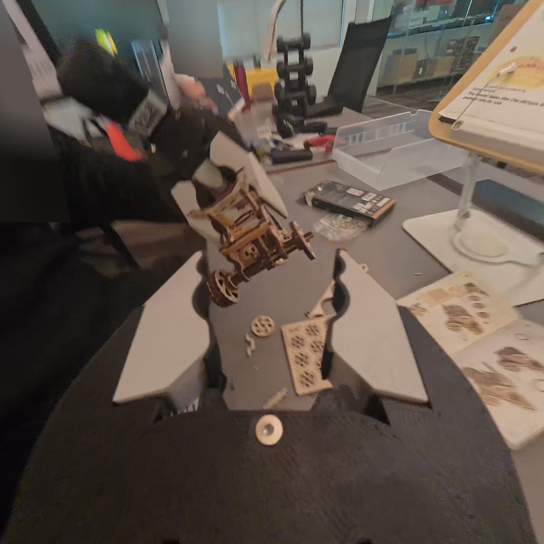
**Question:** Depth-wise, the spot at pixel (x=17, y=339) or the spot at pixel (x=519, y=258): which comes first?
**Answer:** The spot at pixel (x=17, y=339)

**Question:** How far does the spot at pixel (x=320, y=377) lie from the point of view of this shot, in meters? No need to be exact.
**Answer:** 0.27 metres

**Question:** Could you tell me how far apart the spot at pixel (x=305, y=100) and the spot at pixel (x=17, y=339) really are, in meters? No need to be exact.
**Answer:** 1.27 metres

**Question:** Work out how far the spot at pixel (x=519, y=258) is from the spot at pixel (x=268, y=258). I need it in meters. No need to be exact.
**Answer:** 0.44 metres

